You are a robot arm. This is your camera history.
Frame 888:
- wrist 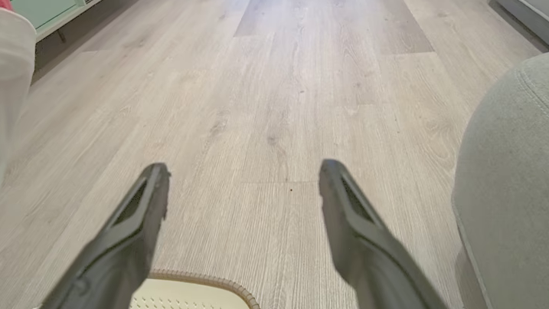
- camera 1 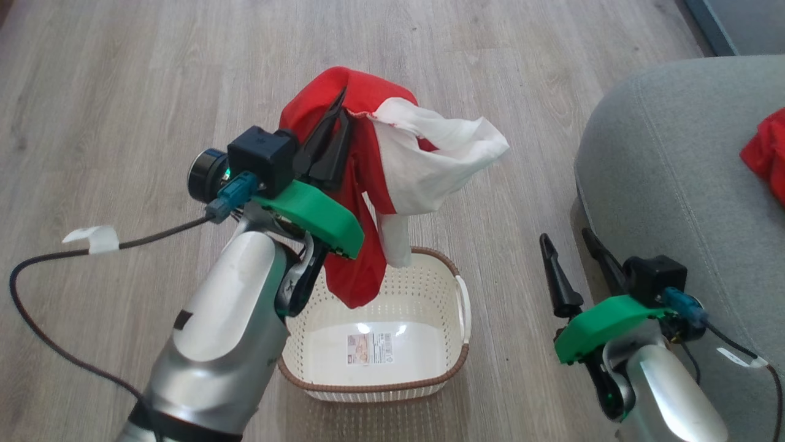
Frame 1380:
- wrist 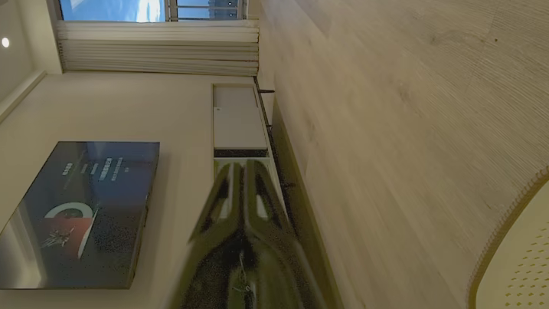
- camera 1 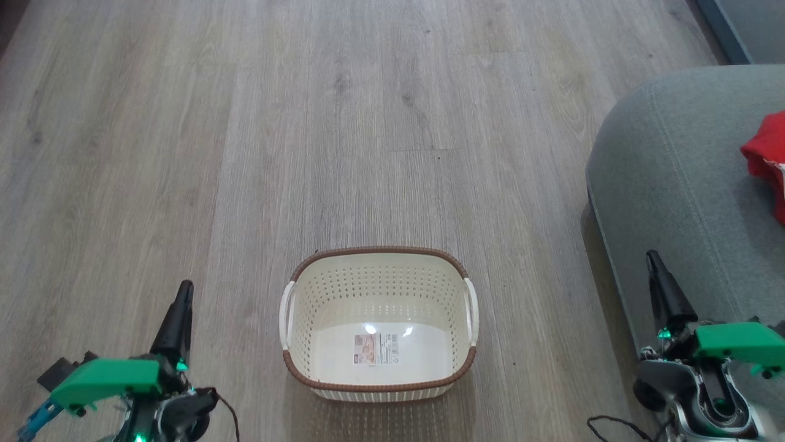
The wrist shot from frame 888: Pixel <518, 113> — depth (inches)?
It's about 16.7 inches away.
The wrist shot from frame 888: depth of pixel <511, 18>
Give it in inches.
Roughly 55.1 inches.
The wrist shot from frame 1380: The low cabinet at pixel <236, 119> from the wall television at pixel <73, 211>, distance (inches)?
Roughly 43.9 inches in a straight line.
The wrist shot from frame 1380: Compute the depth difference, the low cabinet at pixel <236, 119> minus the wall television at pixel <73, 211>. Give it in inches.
Depth difference is 18.1 inches.
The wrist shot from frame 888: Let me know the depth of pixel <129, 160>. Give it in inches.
Around 39.2 inches.
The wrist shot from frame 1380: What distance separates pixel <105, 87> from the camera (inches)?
Close to 140.8 inches.
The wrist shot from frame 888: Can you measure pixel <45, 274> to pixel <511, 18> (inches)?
Somewhere around 64.6 inches.
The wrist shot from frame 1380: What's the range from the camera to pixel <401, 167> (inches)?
42.5 inches from the camera.
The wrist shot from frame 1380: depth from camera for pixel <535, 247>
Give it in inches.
Approximately 19.8 inches.
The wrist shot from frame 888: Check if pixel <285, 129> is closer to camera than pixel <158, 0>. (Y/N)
Y.
